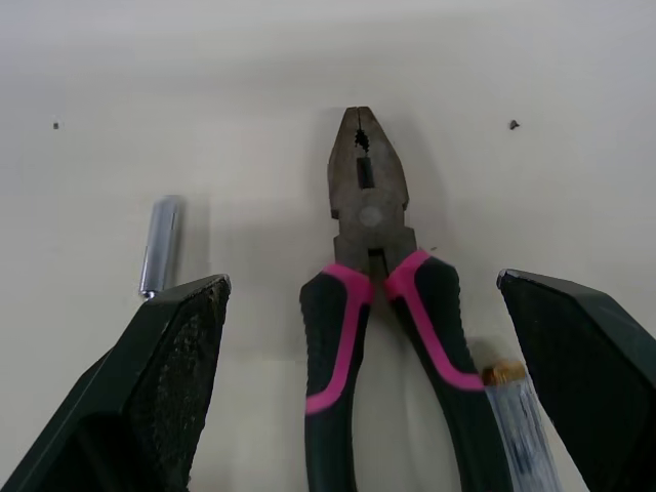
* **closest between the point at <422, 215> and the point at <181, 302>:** the point at <181, 302>
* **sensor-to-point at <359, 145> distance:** 143mm
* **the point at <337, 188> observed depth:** 138mm
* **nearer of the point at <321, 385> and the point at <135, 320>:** the point at <135, 320>
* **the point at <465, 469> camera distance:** 99mm
